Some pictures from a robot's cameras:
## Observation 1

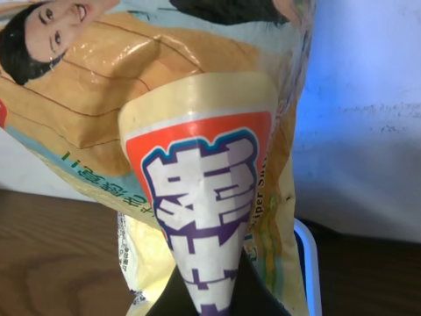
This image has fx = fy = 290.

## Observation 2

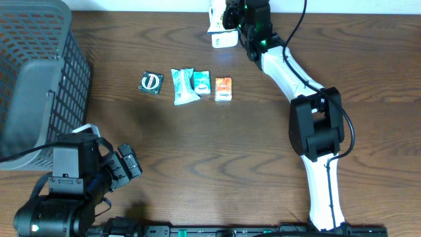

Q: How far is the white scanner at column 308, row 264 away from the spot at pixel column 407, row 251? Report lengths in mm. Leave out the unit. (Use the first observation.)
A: 127
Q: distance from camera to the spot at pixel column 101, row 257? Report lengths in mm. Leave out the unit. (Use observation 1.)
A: 314
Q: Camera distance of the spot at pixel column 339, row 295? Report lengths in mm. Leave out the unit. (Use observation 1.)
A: 228
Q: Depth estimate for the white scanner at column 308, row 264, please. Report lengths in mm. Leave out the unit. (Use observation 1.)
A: 167
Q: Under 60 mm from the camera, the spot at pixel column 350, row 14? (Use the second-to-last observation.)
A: No
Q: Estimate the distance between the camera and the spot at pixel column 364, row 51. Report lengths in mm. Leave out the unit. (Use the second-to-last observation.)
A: 135
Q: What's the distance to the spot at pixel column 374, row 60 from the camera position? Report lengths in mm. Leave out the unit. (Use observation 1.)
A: 137
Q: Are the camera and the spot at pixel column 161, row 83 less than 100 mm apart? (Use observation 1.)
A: Yes
